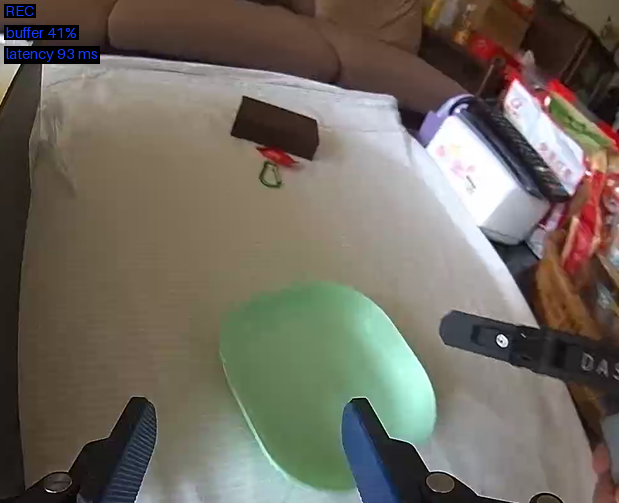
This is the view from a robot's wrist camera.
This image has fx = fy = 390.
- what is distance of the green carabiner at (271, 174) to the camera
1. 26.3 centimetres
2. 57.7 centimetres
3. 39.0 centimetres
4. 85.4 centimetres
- 3
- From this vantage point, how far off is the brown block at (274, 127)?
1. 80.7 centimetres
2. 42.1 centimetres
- 2
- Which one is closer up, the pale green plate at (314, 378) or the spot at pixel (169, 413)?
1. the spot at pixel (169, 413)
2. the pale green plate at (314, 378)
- 1
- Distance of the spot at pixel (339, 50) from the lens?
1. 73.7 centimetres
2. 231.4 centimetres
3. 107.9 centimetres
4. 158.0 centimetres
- 3
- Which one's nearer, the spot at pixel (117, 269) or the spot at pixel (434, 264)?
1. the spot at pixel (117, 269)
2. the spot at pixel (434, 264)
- 1
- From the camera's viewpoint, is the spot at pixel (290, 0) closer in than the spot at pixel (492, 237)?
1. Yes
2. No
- 2
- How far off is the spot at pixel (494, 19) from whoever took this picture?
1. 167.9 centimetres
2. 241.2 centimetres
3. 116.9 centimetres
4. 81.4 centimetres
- 1
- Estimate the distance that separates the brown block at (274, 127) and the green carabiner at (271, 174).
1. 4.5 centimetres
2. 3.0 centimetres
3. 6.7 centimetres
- 3
